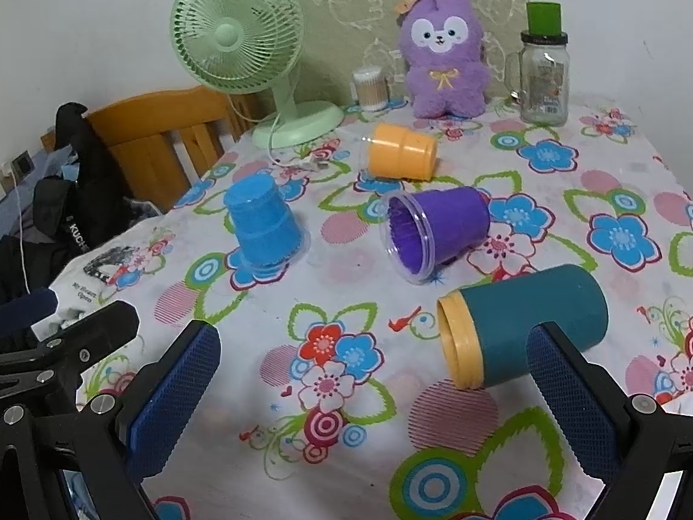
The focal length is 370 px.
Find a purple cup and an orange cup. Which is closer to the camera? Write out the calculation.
Purple cup: pixel (430, 226), depth: about 27.6 cm
Orange cup: pixel (400, 153), depth: about 40.9 cm
Compare the depths: 27.6 < 40.9
Closer: purple cup
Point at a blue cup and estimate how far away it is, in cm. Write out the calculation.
Location: (267, 229)
Edges: (241, 179), (281, 263)
Size in pixels = sqrt((281 - 241)^2 + (263 - 179)^2) = 93 px
Actual size: about 9.1 cm
Depth = focal length * actual size / size in pixels = 370 * 9.1 / 93 = 36.2 cm
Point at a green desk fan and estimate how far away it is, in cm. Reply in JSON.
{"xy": [237, 23], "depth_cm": 43.7}
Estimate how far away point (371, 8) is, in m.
0.59
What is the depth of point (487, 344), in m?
0.20
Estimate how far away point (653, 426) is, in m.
0.05
